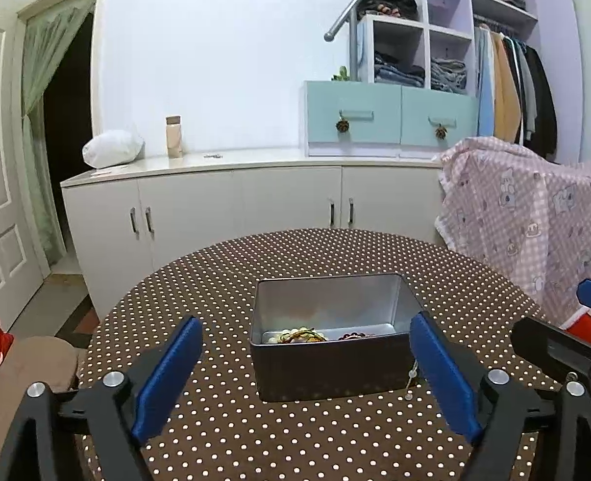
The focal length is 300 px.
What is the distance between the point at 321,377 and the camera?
21.3 centimetres

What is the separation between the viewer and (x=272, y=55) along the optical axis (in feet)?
4.06

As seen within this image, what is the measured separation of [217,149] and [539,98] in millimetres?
1576

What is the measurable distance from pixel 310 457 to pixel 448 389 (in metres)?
0.15

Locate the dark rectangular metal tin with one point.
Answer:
(334, 340)

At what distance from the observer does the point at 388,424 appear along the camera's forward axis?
0.20 metres

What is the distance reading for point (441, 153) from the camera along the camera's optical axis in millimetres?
1065

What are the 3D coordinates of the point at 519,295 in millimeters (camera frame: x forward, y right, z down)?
(330, 308, 77)

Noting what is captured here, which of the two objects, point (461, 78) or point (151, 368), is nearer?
point (151, 368)

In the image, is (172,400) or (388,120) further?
(388,120)

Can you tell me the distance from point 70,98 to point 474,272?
2.44 m

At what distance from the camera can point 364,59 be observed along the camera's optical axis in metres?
1.00

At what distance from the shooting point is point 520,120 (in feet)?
3.14

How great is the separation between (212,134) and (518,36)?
1.75 metres

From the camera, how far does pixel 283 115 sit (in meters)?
1.36

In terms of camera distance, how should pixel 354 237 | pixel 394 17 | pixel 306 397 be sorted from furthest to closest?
1. pixel 394 17
2. pixel 354 237
3. pixel 306 397

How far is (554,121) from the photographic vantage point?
942 mm

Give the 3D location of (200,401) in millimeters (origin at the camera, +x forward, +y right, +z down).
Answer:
(221, -81, 135)
